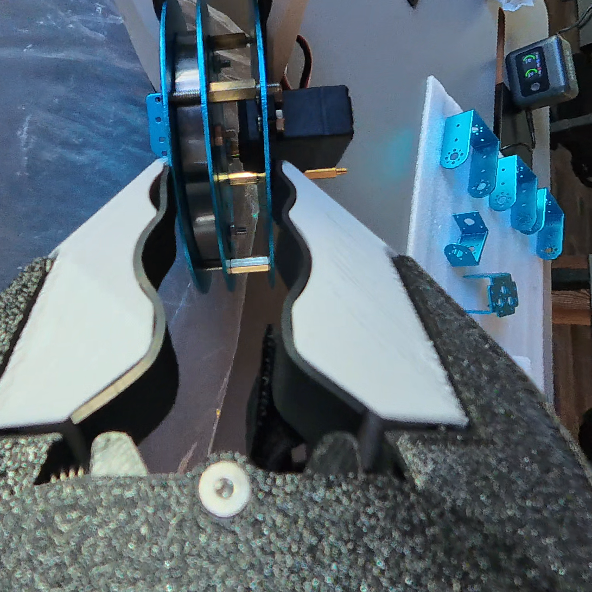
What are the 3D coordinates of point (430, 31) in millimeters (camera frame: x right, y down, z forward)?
(136, -272, 428)

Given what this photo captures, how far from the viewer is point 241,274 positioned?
0.251 meters

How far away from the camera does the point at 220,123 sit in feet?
0.443

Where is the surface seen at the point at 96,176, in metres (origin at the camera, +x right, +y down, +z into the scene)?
(-0.094, -0.056, 0.186)

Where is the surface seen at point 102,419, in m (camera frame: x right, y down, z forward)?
(-0.029, 0.018, 0.066)

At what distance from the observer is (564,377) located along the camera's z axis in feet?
9.704

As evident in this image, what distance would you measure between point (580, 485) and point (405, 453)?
21 millimetres

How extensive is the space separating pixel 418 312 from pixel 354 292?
0.46 inches

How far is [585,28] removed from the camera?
4.596 feet

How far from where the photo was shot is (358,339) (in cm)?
8.0

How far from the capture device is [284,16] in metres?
0.136

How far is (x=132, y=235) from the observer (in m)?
0.093

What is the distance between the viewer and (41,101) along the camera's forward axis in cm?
16.6

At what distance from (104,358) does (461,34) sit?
1.831ft

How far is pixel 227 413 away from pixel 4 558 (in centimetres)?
19.9

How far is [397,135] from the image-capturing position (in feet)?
1.231
